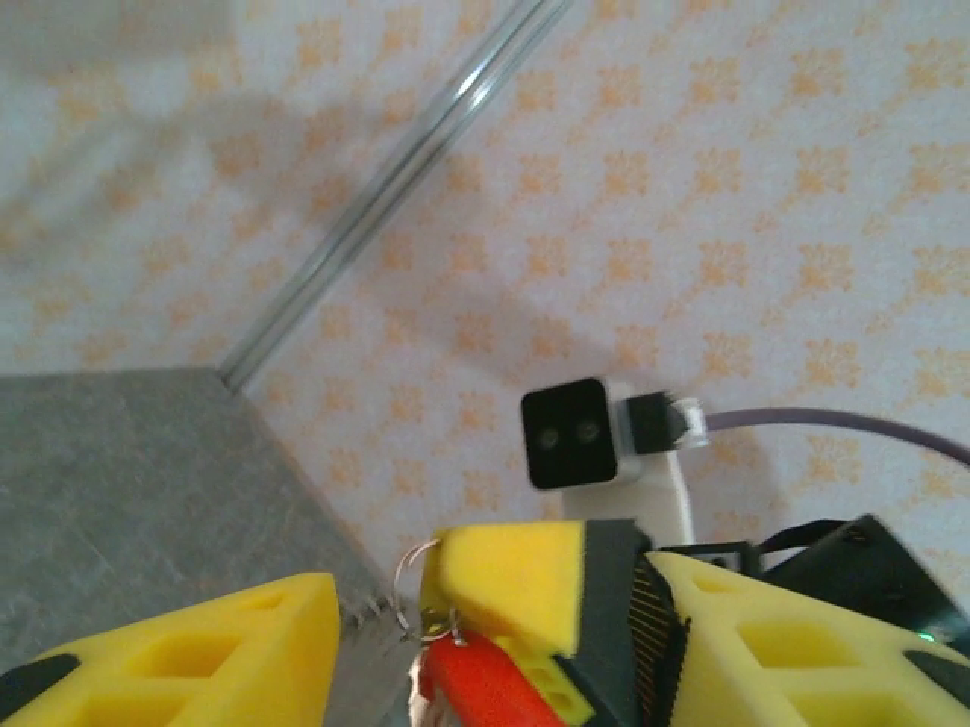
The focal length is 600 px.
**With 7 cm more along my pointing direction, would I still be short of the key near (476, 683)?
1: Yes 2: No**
2

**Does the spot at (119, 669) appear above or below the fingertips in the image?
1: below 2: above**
1

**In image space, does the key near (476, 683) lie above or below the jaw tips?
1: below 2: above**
1

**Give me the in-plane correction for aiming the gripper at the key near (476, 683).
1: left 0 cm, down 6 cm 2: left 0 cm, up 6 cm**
1

